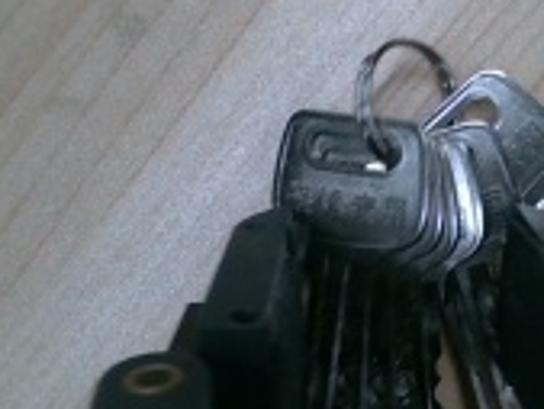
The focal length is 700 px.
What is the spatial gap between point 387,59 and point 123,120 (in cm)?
4.4

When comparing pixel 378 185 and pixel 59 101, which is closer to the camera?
pixel 378 185

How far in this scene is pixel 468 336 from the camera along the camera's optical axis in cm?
9.2

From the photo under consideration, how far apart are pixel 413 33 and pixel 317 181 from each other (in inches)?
1.34

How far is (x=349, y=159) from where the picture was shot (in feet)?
0.31

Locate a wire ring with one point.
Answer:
[400,82]

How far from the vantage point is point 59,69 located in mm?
118

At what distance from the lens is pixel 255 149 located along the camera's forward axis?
113 millimetres

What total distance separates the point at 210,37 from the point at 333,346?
0.05 m

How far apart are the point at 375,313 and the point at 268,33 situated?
0.162 feet

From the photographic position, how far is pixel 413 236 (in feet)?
0.30

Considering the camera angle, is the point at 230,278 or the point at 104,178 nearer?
the point at 230,278

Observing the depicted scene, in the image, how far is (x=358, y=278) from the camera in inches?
3.70

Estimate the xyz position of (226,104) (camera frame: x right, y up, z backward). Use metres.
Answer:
(-0.007, 0.016, -0.114)

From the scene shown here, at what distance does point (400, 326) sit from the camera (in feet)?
0.30

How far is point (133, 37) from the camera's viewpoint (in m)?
0.12

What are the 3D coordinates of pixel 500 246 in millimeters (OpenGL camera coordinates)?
(31, -6, -91)
